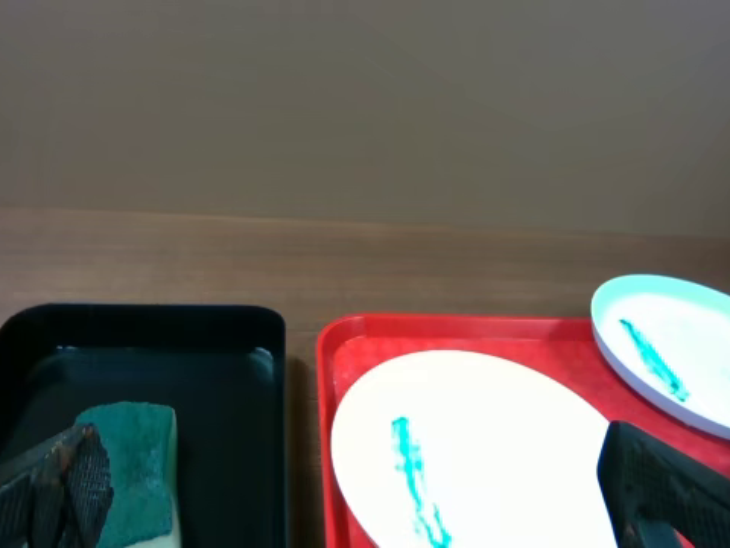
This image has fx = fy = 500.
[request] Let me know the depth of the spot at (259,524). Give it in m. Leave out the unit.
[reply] 0.257
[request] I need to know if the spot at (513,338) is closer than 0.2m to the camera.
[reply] no
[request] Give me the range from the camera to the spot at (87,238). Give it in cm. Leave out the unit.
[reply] 51.5
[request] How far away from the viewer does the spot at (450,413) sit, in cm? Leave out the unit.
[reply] 33.9
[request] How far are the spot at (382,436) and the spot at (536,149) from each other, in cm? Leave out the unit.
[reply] 43.6
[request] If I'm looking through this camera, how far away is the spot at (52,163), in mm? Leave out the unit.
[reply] 541
